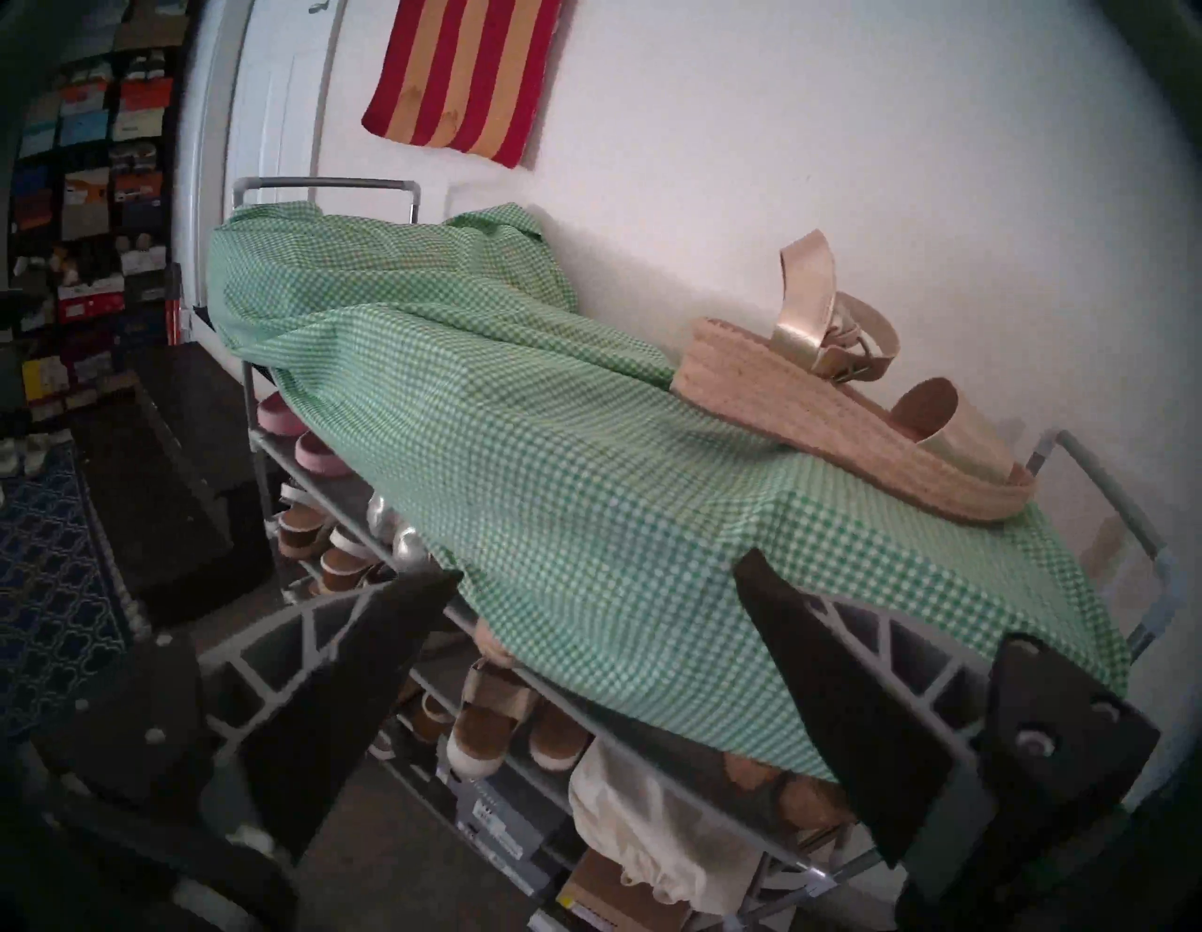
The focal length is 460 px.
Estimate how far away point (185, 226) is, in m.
1.332
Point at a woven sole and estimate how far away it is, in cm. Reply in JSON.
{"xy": [732, 373], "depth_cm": 27.9}
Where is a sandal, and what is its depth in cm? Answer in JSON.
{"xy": [932, 451], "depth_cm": 24.6}
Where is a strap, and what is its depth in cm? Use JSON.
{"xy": [824, 322], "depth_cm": 24.2}
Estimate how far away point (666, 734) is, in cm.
40.5
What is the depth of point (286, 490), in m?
0.625
